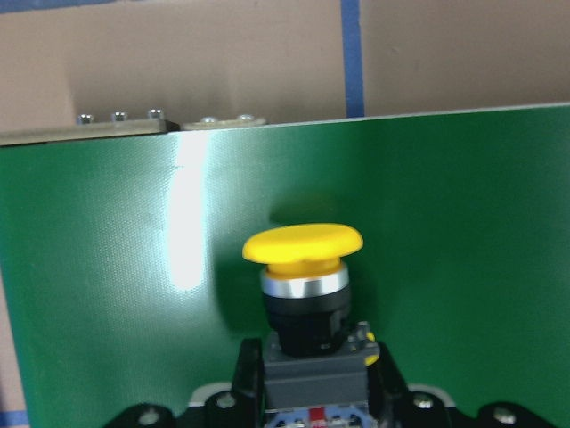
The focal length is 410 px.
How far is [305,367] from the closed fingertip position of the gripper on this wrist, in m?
0.029

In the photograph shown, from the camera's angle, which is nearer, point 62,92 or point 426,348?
point 426,348

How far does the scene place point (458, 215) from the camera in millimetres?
167

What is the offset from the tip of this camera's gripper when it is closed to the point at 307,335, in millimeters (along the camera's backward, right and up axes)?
(24, -6, 18)

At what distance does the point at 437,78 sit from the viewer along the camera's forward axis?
223 millimetres

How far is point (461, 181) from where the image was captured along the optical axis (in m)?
0.165

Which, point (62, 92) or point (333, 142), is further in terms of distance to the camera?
point (62, 92)

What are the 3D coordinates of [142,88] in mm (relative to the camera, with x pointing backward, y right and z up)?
(-224, -79, 69)

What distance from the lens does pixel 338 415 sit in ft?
0.451

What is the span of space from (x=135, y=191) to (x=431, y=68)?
0.165 m

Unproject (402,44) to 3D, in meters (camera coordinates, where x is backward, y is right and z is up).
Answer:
(-0.220, 0.061, 0.091)

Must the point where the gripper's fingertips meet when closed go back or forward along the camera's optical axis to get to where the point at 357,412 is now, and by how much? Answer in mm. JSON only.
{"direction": "back", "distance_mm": 23}

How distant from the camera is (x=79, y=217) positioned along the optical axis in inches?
6.55

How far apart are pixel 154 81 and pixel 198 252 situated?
0.356ft

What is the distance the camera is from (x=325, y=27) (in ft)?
0.717

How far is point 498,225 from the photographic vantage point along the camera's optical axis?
0.168m

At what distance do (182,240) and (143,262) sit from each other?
0.061 feet

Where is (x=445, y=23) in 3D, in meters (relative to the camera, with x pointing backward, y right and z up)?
(-0.218, 0.084, 0.102)

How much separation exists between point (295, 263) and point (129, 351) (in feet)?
0.293

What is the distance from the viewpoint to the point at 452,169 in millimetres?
164

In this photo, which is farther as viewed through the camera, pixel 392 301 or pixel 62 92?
pixel 62 92

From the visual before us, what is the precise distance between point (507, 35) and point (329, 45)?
0.095 metres

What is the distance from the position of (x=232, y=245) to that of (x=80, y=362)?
8.3 centimetres

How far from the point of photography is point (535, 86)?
0.732 ft

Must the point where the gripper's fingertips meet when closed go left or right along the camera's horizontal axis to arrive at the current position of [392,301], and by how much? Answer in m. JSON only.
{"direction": "right", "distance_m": 0.031}
